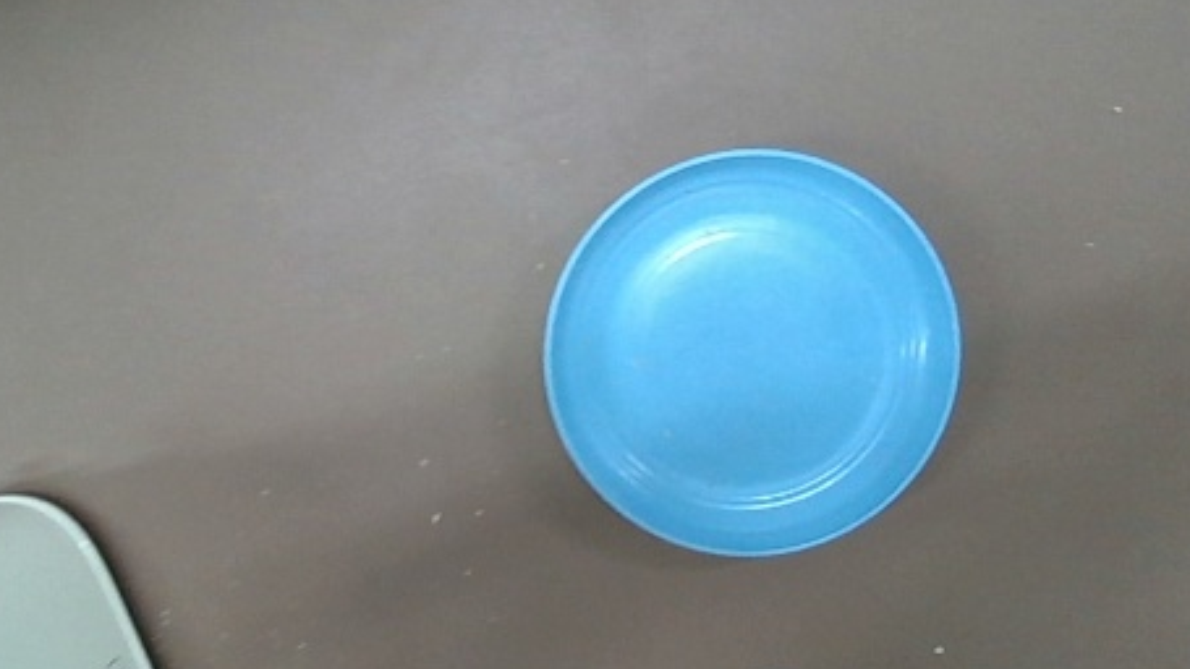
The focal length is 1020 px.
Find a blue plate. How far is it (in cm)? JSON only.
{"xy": [754, 348], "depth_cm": 50.2}
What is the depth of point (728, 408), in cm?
50.6
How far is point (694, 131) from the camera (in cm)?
50.0
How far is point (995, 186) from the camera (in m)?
0.495
